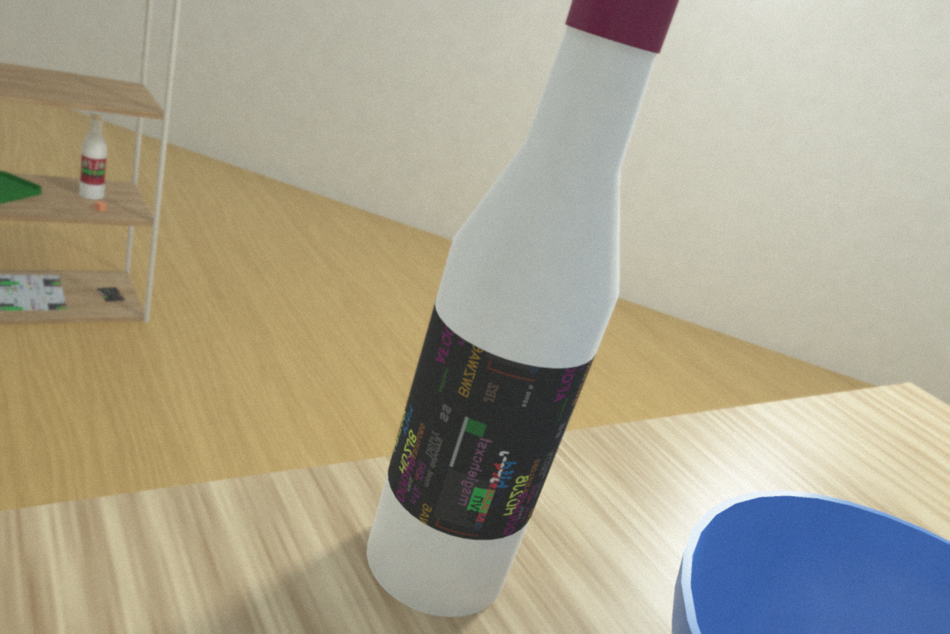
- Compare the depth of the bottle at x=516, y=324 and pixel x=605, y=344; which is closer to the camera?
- The bottle at x=516, y=324
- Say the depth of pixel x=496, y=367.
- Around 24 cm
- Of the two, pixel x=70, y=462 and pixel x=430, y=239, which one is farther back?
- Pixel x=430, y=239
